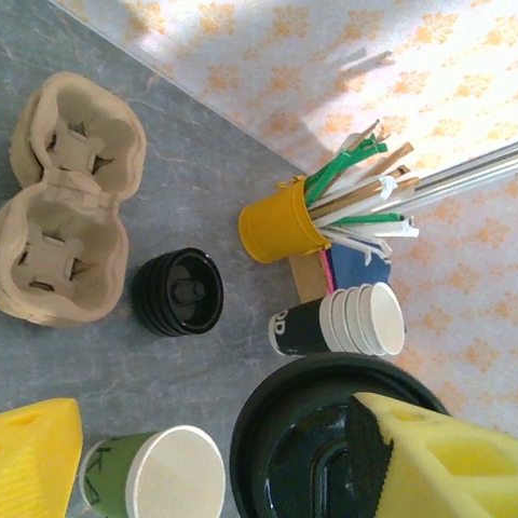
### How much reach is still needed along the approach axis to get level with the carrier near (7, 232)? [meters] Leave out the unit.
0.213

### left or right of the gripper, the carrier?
left

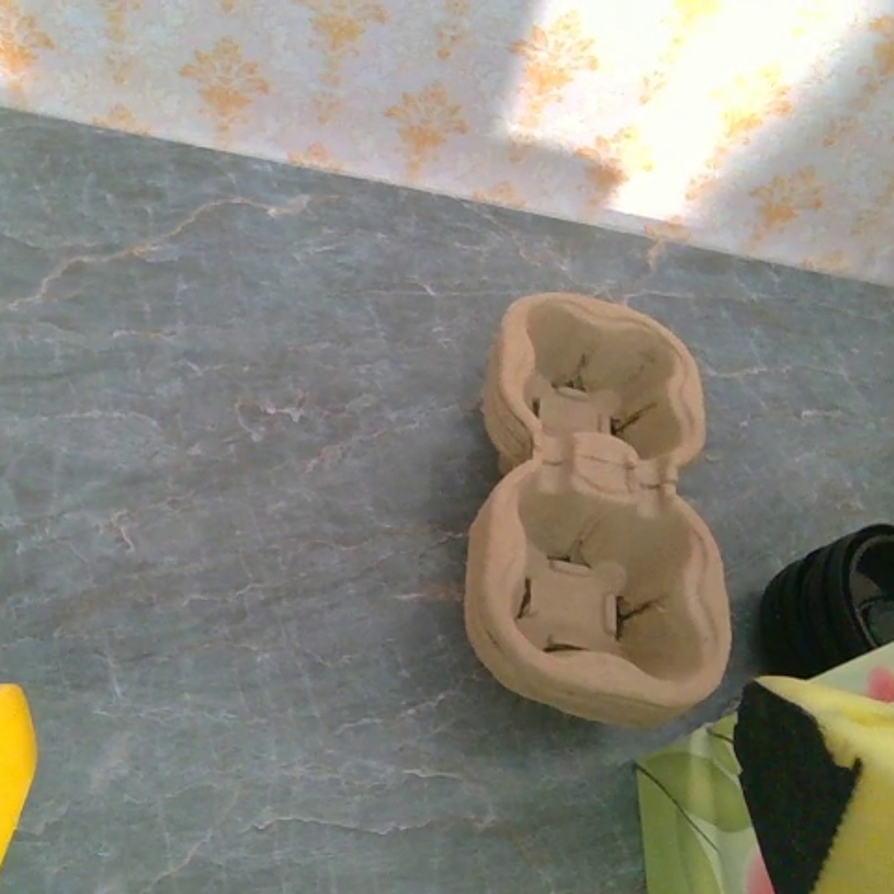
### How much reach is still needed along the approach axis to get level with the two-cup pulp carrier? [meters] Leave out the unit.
0.217

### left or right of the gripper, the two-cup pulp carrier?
right

